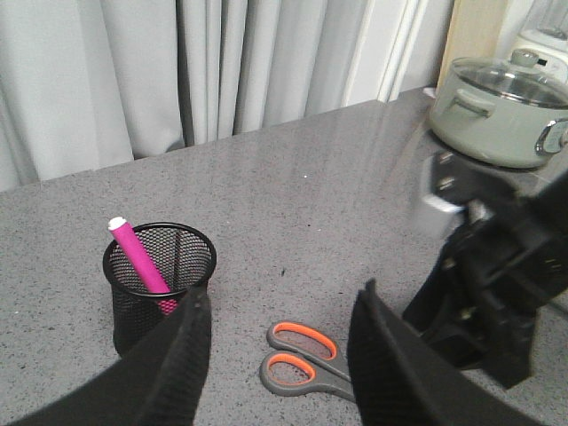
**Question:** Farther one, pixel (45, 32) or pixel (276, 95)?
**Answer:** pixel (276, 95)

**Question:** Are the camera and pixel (277, 307) less than 30 centimetres apart?
**Answer:** nope

**Question:** So how far is pixel (107, 371) from pixel (169, 268), in centimetres? Roughly is fine. Don't use digits.
**Answer:** thirty-five centimetres

**Question:** At what distance from the camera does pixel (161, 121) appear, in centimetres? Roughly is fine. Don't use digits.
**Answer:** sixty-eight centimetres

**Question:** Which is further into the scene, pixel (11, 35) or pixel (107, 371)?
**Answer:** pixel (11, 35)

**Question:** Estimate the distance from the camera to pixel (169, 268). I need it in centimetres. Roughly is fine. Don't use digits.
**Answer:** forty-one centimetres

**Question:** how far is pixel (161, 121) from pixel (277, 307) in real life
I need it in centimetres. Roughly is fine. Don't use digits.
**Answer:** thirty-seven centimetres

